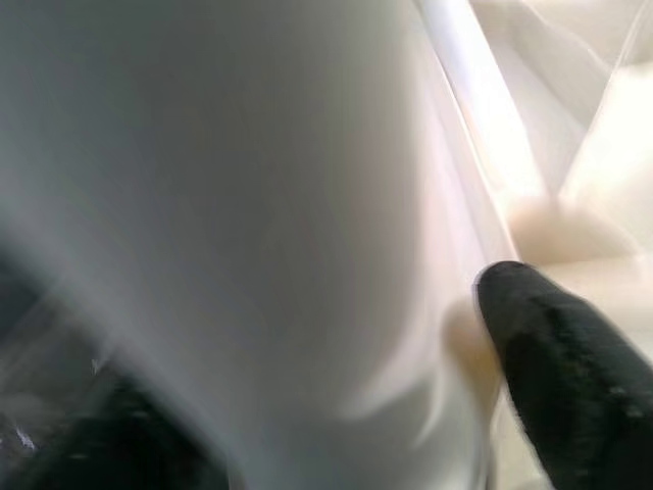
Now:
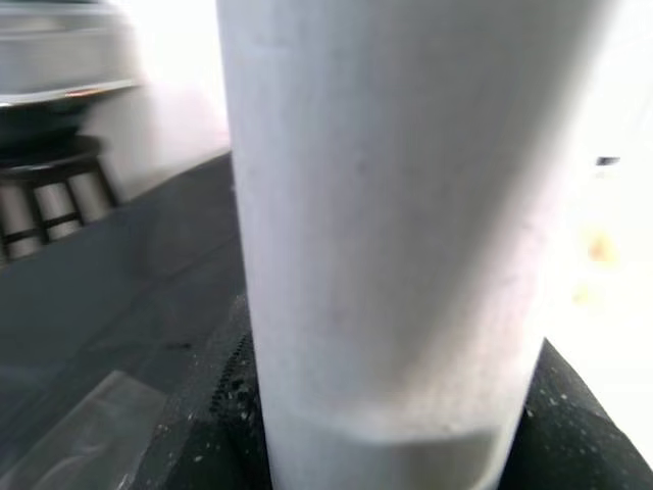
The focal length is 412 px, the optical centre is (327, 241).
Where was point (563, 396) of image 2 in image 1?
moved
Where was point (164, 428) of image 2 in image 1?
on the gripper
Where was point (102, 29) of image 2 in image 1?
out of view
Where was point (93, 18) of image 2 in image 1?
out of view
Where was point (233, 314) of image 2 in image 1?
on the gripper
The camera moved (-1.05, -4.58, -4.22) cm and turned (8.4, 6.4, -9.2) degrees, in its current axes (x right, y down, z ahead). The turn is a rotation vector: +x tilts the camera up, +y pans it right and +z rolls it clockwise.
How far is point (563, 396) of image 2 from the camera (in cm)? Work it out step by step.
Match in image 1: it moved, so can't triangulate
Estimated depth ≈ 6.1 cm
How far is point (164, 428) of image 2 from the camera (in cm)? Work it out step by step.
Match in image 1: it moves with the camera, so can't triangulate
Estimated depth ≈ 5.9 cm
